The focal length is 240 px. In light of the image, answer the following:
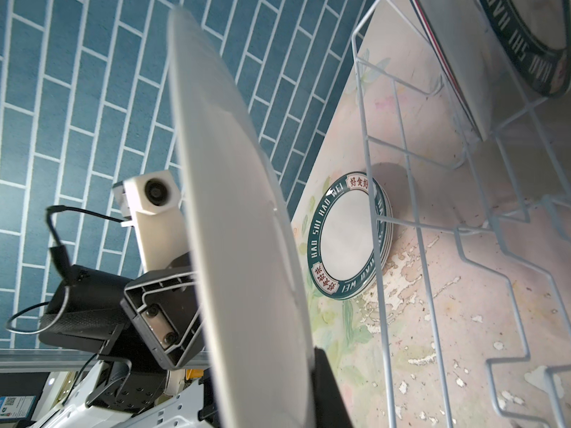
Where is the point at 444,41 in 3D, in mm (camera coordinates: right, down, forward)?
(86, -87, 129)

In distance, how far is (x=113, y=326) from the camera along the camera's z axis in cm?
22.9

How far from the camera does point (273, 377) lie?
0.057 meters

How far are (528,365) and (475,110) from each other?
0.609 feet

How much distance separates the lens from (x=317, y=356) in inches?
3.35

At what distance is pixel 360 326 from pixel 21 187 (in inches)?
24.88

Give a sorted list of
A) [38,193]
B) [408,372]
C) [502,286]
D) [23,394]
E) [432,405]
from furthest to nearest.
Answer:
[23,394] > [38,193] > [408,372] > [432,405] > [502,286]

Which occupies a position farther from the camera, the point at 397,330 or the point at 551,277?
the point at 397,330

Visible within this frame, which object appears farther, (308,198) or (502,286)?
(308,198)

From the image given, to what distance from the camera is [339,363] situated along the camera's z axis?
1.133 ft

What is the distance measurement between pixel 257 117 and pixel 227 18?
0.557 ft

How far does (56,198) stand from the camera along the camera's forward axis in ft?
1.621

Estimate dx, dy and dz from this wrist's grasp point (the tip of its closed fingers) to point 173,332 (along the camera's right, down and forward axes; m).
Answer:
(-0.082, 0.023, 0.078)

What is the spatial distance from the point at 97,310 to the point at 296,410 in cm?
24.2

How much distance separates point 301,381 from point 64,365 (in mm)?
789

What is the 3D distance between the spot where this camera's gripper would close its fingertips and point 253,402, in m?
0.048

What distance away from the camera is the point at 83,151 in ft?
1.581

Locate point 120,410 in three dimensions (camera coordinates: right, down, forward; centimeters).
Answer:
(-16.5, 18.4, 24.3)

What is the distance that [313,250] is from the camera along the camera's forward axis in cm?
41.4

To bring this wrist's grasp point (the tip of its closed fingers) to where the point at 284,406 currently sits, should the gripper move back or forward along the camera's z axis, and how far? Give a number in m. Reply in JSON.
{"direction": "back", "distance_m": 0.033}

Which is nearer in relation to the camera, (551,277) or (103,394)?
(551,277)

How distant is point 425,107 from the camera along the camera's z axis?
325 millimetres

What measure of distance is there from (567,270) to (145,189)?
0.323m

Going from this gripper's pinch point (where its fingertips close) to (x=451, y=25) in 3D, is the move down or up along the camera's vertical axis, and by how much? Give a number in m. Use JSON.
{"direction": "up", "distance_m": 0.151}

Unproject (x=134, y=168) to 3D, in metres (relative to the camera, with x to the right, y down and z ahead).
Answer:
(-0.307, -0.086, 0.516)

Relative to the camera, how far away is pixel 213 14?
1.558 ft

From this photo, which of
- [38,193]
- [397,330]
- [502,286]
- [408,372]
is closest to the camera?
[502,286]
